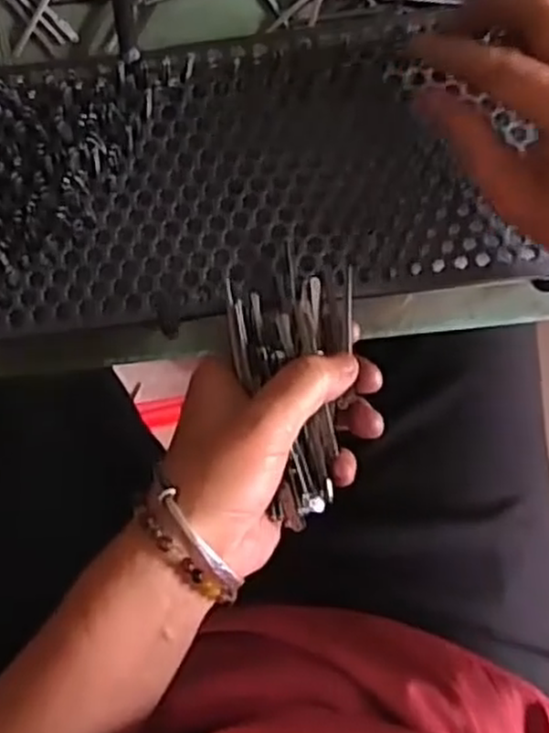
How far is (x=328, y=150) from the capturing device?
371 millimetres

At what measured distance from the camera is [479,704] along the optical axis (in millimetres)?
404

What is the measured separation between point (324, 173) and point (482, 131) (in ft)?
0.28

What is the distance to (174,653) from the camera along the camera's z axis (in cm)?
32.8

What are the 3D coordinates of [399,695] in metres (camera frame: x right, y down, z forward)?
(0.054, 0.147, 0.382)

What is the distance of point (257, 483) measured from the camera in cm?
31.3

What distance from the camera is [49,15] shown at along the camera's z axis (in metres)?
0.40

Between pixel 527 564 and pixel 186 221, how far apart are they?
1.024 ft

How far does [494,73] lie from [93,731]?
1.032 feet

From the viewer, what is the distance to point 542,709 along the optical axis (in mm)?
423

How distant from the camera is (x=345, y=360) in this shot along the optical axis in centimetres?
33.3

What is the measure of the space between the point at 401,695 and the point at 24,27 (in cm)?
41.4

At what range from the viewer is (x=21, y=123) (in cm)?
33.3

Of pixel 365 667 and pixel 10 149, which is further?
pixel 365 667

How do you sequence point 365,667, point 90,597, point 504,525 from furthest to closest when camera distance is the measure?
point 504,525
point 365,667
point 90,597

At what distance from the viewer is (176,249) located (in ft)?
1.17

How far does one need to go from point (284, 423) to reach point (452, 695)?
0.17m

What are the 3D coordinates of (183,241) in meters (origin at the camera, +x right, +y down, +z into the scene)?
(-0.047, -0.065, 0.358)

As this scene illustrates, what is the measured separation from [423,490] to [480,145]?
0.26m

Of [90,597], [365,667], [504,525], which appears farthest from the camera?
[504,525]

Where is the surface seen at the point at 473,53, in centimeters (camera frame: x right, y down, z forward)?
(8.2, -13.2, 30.0)
